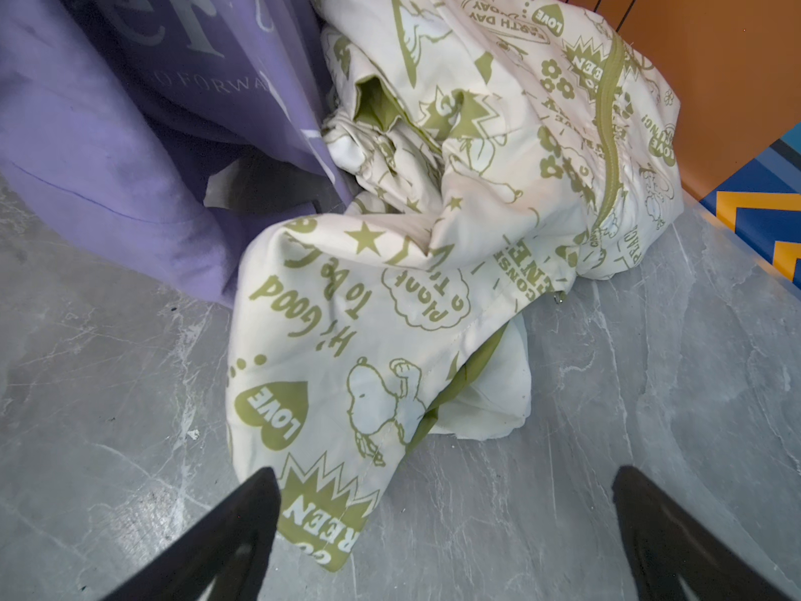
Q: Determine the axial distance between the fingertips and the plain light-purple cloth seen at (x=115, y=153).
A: 3.3 inches
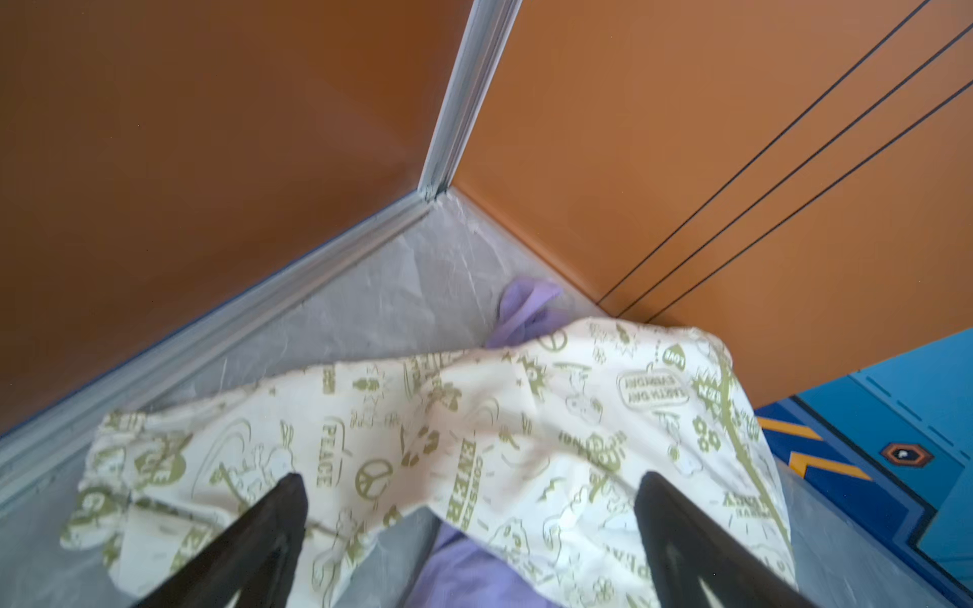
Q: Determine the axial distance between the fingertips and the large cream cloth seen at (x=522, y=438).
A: 4.8 inches
